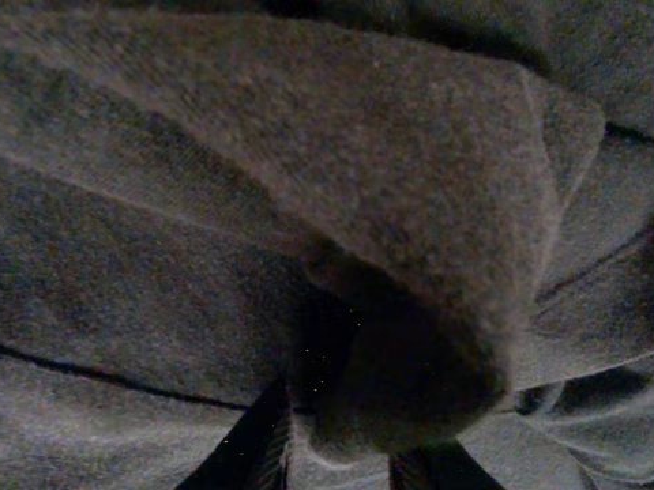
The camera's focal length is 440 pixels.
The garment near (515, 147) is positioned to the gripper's right.
